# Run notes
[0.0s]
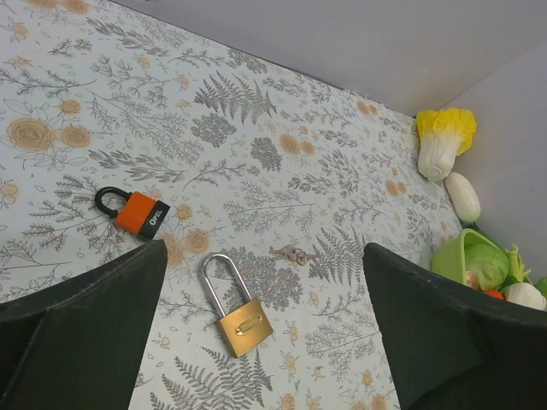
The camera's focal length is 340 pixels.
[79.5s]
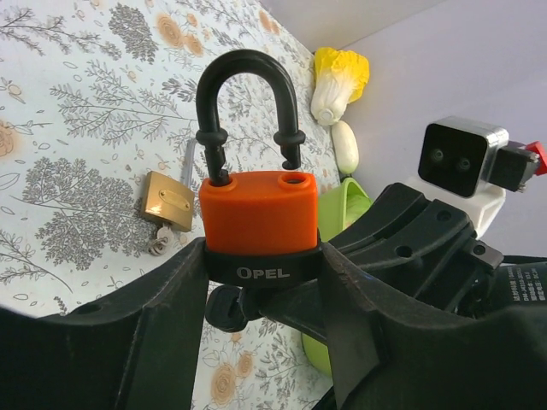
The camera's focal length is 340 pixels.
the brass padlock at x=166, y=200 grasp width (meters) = 0.056
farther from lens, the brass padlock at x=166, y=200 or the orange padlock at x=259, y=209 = brass padlock
